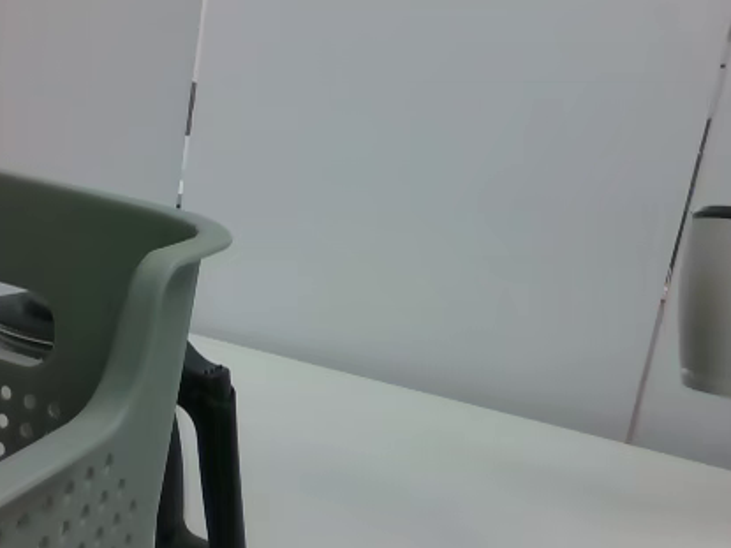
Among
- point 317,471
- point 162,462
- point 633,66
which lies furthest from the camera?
point 633,66

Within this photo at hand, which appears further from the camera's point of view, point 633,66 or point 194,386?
point 633,66

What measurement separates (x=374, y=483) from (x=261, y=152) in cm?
32.0

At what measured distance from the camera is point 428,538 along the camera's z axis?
59.3 centimetres

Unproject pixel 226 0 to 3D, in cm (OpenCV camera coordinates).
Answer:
(-10.9, -21.4, 84.4)

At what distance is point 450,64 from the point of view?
0.815 m

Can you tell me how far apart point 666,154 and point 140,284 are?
1.990ft

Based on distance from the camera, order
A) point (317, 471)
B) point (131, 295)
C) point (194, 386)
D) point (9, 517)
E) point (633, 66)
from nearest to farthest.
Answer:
point (9, 517) → point (131, 295) → point (194, 386) → point (317, 471) → point (633, 66)

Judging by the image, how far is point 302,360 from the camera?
88.5cm

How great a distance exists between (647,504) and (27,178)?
0.492 metres

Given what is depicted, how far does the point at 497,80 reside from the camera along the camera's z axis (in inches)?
31.87

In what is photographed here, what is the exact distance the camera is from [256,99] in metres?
0.853

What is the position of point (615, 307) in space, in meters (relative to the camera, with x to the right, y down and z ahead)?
(0.186, 0.025, 0.820)

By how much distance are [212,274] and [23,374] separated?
21.18 inches

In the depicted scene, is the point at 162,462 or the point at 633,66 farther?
the point at 633,66

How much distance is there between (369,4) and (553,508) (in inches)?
15.58

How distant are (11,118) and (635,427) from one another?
0.505m

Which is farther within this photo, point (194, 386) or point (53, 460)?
point (194, 386)

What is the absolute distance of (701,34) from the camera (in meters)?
0.773

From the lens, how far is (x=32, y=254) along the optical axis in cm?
34.8

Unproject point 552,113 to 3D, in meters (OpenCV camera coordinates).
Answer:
(0.136, -0.117, 0.805)

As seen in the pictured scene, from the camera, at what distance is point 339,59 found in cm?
83.2

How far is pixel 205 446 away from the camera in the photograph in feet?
1.483
